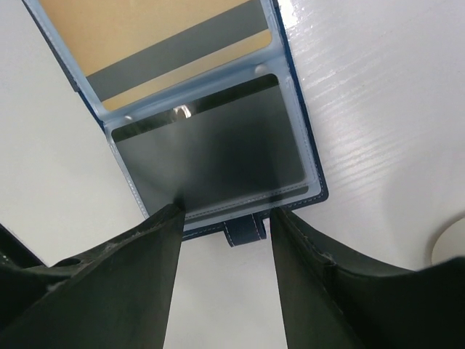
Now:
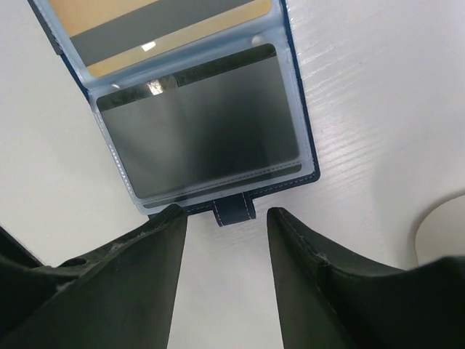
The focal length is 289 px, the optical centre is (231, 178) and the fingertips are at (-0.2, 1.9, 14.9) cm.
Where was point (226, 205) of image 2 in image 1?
[236, 226]
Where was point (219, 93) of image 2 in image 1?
[225, 122]
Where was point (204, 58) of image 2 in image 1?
[209, 90]
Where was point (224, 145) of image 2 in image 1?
[231, 170]
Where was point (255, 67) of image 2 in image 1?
[259, 96]
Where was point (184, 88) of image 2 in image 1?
[193, 118]
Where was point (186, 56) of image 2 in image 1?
[192, 88]
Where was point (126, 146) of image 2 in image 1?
[141, 174]
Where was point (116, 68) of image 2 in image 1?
[128, 102]
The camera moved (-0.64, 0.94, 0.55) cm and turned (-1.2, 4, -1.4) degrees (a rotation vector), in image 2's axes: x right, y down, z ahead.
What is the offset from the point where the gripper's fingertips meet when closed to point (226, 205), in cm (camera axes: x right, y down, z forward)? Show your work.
Match in image 1: (236, 226)
Lens distortion: small
Corrected for the turn = (236, 226) rotated by (1.2, -4, 1.4) degrees = (215, 220)
Parallax in y = 220 − 205 = 15 px
Pixels from centre = 220 − 178 = 42 px
Depth = (focal length × move down − pixels from centre × move ahead) / parallax = (289 × 0.94 − 42 × 0.55) / 15 = (271.66 − 23.1) / 15 = 248.56 / 15 = 16.6 cm
Right of the camera = (x − centre x) × depth / focal length = (226 − 231) × 16.6 / 289 = -0.3 cm
Down from the camera = (y − centre y) × depth / focal length = (205 − 178) × 16.6 / 289 = 1.6 cm
From the fingertips = (right, down, depth) − fingertips = (-0.3, 1.6, 16.6) − (-0.2, 1.9, 14.9) = (-0.1, -0.3, 1.7) cm
Would closing now pinch that exact spot? maybe
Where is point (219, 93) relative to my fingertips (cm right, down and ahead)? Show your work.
Match in image 1: (225, 122)
Lens distortion: small
Corrected for the turn = (225, 122) rotated by (1.2, -4, 1.4) degrees = (206, 115)
Parallax in y = 115 − 93 = 22 px
Pixels from centre = 115 − 178 = -63 px
Depth = (focal length × move down − pixels from centre × move ahead) / parallax = (289 × 0.94 − (-63) × 0.55) / 22 = (271.66 − (-34.65)) / 22 = 306.31 / 22 = 13.9 cm
Right of the camera = (x − centre x) × depth / focal length = (219 − 231) × 13.9 / 289 = -0.6 cm
Down from the camera = (y − centre y) × depth / focal length = (93 − 178) × 13.9 / 289 = -4.1 cm
From the fingertips = (right, down, depth) − fingertips = (-0.6, -4.1, 13.9) − (-0.2, 1.9, 14.9) = (-0.4, -6.0, -1.0) cm
Would closing now pinch that exact spot? no
